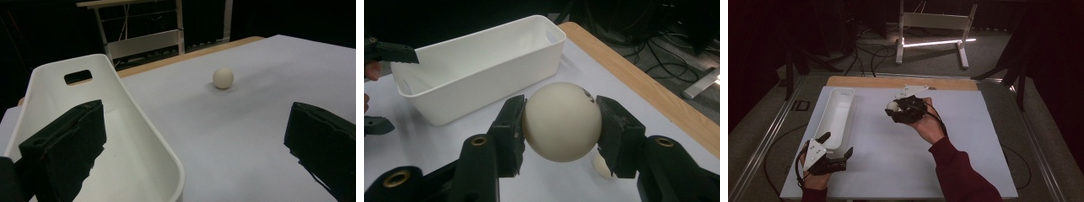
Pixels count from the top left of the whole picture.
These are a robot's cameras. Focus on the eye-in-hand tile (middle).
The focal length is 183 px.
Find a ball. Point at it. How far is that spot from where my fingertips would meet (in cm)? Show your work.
Where the fingertips would meet: pixel (556, 111), depth ≈ 11.2 cm
Ball: pixel (561, 122), depth ≈ 7.9 cm
Ahead = object depth - fingertip depth = 7.9 - 11.2 = -3.3 cm
Right of the fingertips ≈ 0.0 cm
Down from the fingertips ≈ 0.3 cm
Total distance = sqrt(ahead^2 + right^2 + down^2) = sqrt((-3.3)^2 + 0.0^2 + 0.3^2) = 3.3 cm
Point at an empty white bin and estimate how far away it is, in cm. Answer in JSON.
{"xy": [477, 63], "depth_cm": 36.9}
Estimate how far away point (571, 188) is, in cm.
26.8
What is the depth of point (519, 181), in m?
0.270
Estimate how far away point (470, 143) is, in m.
0.067
